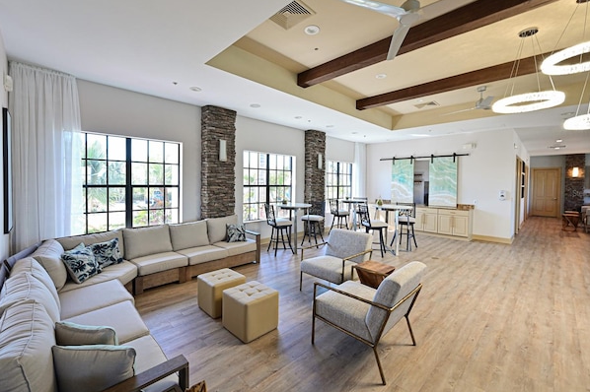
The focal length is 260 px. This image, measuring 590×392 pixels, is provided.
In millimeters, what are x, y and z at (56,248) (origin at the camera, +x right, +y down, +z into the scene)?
(-2817, 623, 3067)

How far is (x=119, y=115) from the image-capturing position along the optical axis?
13.9 ft

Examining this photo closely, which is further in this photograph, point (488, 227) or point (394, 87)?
point (488, 227)

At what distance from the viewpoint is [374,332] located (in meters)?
2.14

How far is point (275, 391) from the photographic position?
1.99 meters

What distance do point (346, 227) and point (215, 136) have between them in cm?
462

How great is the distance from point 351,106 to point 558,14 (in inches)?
132

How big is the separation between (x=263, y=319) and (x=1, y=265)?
262 centimetres

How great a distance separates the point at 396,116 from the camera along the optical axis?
7205 mm

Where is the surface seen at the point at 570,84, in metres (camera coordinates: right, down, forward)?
(4.86, -1.98, 4.64)

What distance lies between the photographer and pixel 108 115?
13.5 feet

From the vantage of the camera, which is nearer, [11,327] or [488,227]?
[11,327]

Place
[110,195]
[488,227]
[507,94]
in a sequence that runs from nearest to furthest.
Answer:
[110,195]
[507,94]
[488,227]

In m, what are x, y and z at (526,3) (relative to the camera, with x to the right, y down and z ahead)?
(2.06, -1.72, 2.32)

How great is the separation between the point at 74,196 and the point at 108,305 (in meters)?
2.17

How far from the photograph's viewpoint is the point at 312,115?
5707 millimetres

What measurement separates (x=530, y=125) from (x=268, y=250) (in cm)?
685

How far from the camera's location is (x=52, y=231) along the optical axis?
3536 millimetres

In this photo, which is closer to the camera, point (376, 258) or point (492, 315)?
point (492, 315)

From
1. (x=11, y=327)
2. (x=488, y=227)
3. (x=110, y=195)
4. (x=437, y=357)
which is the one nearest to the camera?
(x=11, y=327)

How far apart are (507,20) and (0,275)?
18.6ft

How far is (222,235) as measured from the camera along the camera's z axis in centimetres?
499

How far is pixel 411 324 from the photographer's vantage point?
2.99m
